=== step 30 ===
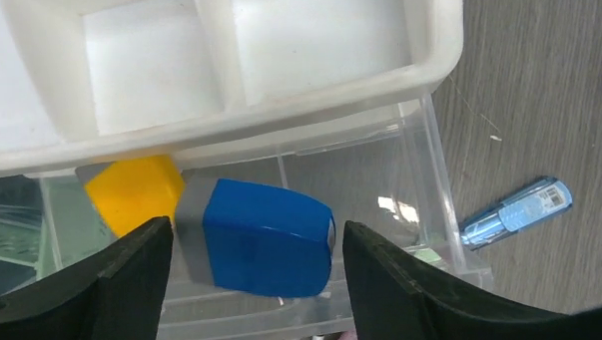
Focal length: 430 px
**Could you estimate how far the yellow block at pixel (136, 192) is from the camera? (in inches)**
8.1

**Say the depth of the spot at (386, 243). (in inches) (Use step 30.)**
4.6

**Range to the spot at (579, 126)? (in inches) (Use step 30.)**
13.1

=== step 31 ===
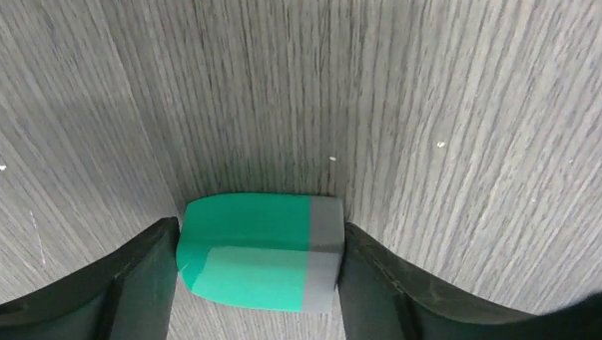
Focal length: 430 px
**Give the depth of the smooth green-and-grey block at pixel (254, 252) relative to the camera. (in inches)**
5.0

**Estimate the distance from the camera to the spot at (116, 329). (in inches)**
3.2

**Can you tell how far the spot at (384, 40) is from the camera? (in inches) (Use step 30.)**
5.8

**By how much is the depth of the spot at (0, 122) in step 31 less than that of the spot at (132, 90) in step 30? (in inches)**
1.4

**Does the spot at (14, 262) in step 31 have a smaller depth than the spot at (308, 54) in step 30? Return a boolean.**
false

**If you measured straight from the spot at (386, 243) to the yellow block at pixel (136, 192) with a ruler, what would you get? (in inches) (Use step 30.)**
5.4

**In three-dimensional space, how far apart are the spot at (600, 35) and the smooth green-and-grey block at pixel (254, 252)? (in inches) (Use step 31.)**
3.9

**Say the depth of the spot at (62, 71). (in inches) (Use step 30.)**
5.8

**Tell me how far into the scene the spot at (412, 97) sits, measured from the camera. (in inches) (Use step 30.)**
5.3

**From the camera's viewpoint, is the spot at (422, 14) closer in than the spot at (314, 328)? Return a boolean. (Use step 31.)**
true

